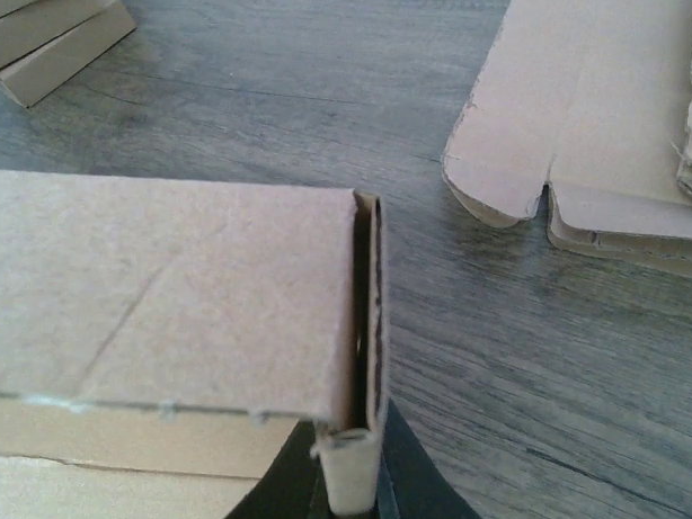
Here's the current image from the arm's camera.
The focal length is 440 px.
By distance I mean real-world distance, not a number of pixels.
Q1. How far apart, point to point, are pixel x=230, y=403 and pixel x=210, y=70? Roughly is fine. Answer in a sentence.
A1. Between pixel x=230, y=403 and pixel x=210, y=70, the distance is 37 cm.

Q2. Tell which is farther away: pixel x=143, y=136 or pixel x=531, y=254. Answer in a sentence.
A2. Depth comparison of pixel x=143, y=136 and pixel x=531, y=254: the farther is pixel x=143, y=136.

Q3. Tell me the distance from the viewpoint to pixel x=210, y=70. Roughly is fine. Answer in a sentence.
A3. The distance between the camera and pixel x=210, y=70 comes out to 38 cm.

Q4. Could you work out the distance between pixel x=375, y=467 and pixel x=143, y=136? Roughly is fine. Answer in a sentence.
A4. In the real scene, pixel x=375, y=467 and pixel x=143, y=136 are separated by 35 cm, point to point.

